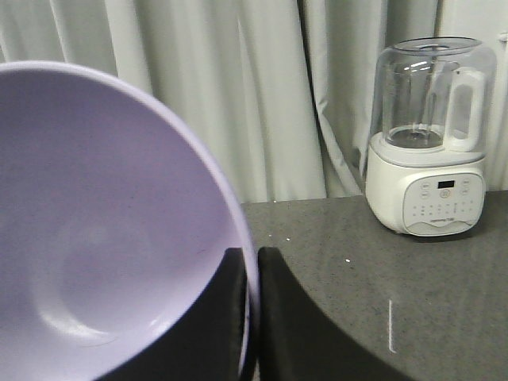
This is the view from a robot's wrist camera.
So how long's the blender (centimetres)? approximately 39.8 centimeters
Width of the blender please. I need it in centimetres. approximately 23.7 centimeters
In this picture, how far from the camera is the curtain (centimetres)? approximately 87.7 centimeters
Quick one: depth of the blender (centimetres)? approximately 71.5 centimeters
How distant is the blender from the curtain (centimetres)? approximately 41.5 centimeters
